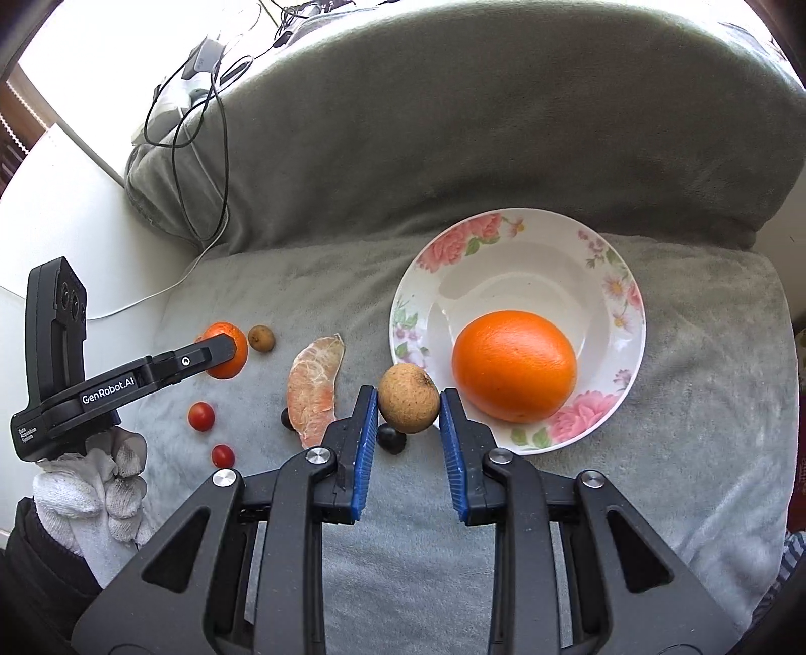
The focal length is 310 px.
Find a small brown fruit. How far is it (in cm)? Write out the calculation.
Location: (407, 392)
Endpoints: (388, 369), (426, 427)
Apparent size = √((426 − 388)² + (427 − 369)²) = 69 px
True size ≈ 2.7 cm
Depth = focal length × true size ÷ apparent size = 310 × 2.7 ÷ 69 = 12.1 cm
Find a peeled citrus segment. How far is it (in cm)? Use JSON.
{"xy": [312, 378], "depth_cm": 23.4}
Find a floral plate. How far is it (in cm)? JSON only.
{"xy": [530, 260], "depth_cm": 22.8}
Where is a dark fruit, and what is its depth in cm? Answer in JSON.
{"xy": [390, 440], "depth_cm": 20.2}
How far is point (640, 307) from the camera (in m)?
0.163
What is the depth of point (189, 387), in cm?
32.0
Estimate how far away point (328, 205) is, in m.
0.315
